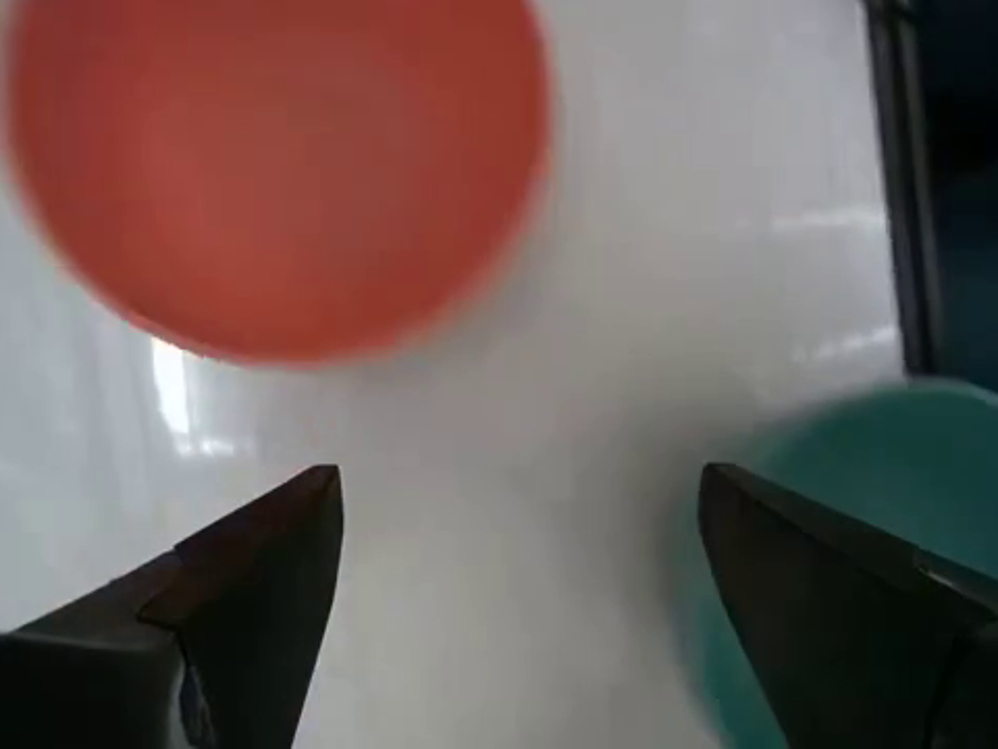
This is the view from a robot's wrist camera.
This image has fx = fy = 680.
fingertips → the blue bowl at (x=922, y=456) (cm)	22
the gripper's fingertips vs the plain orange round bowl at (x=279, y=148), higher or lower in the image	lower
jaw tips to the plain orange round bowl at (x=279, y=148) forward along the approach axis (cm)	18
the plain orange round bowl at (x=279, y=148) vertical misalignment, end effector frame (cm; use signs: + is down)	-5
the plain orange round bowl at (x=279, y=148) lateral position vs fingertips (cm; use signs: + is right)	-8
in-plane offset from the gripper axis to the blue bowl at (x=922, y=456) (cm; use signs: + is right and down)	(17, 6)
